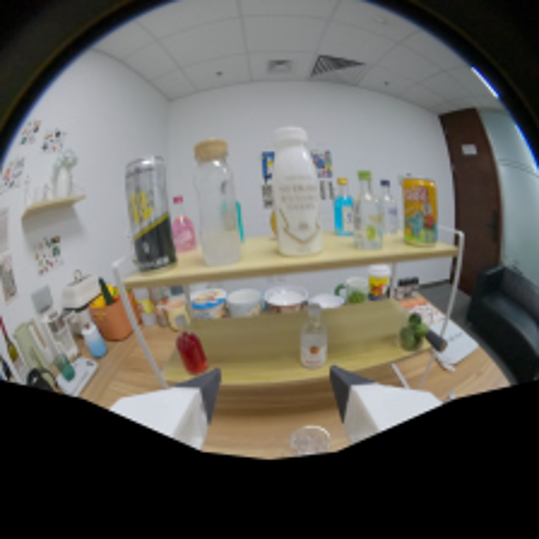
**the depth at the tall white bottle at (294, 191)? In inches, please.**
8.2

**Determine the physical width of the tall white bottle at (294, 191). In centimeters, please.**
5.0

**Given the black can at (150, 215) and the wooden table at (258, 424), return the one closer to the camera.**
black can

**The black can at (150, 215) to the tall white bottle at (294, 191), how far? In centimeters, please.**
16.5

